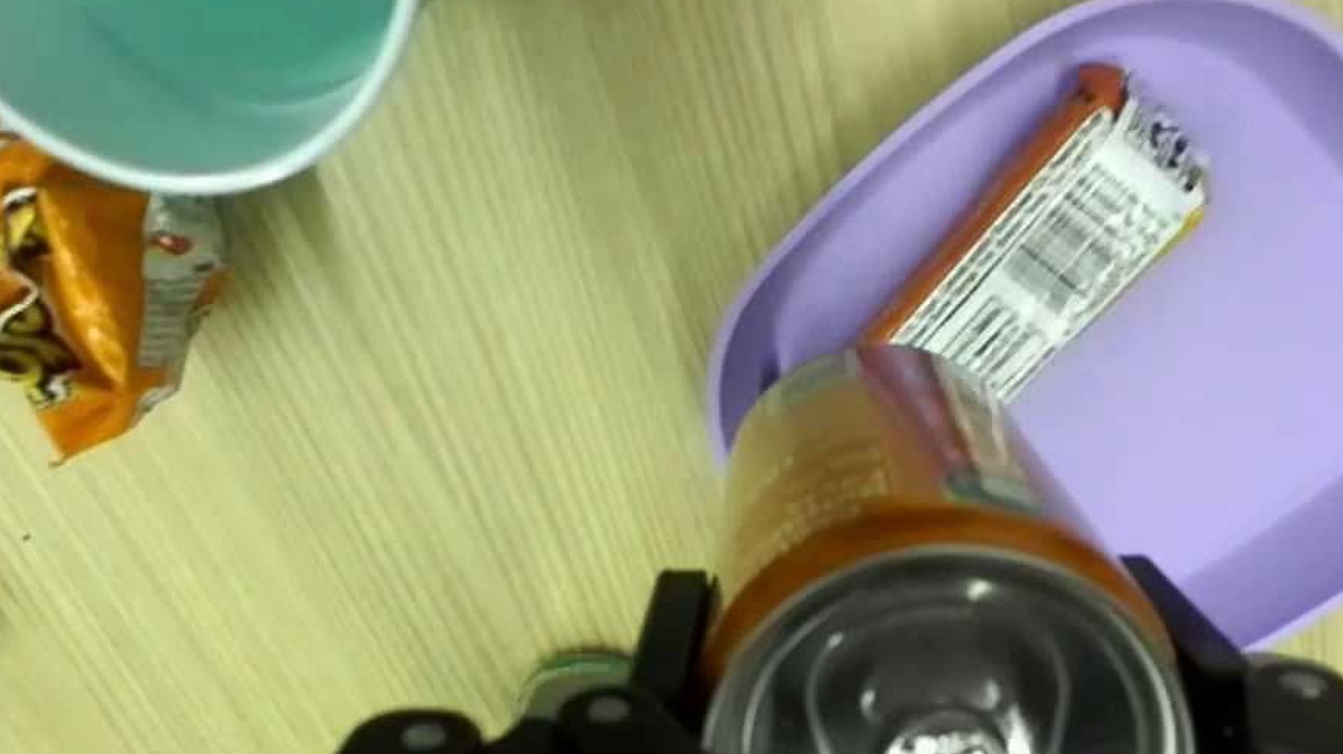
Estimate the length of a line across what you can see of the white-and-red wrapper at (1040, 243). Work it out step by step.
Physical size ≈ 4.1 cm
Edge pixels: (982, 194), (1110, 302)
Apparent size = sqrt((1110 - 982)^2 + (302 - 194)^2) = 167 px
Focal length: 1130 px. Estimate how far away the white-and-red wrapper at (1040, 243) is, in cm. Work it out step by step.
Distance from the camera = focal length * physical size / apparent size = 1130 * 4.1 / 167 = 27.7 cm
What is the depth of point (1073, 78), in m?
0.275
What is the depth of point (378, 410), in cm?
34.9
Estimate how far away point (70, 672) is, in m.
0.416
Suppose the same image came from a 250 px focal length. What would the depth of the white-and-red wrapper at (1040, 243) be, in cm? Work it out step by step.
Distance from the camera = focal length * physical size / apparent size = 250 * 4.1 / 167 = 6.1 cm
